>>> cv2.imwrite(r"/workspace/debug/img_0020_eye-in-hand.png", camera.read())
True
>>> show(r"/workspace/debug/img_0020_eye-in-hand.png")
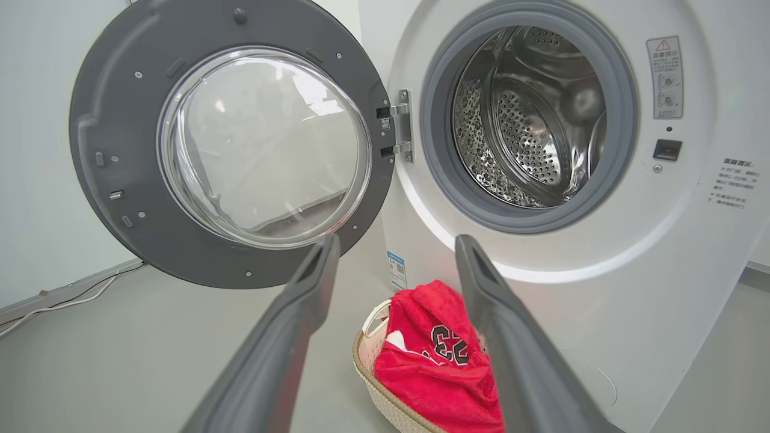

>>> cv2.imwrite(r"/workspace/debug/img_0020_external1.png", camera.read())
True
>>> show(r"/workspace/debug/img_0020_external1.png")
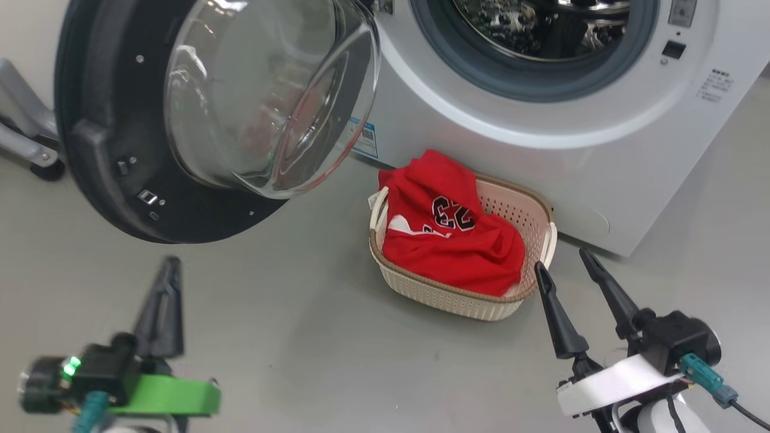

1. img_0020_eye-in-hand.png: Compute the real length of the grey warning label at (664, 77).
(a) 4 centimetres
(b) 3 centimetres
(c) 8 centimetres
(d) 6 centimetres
c
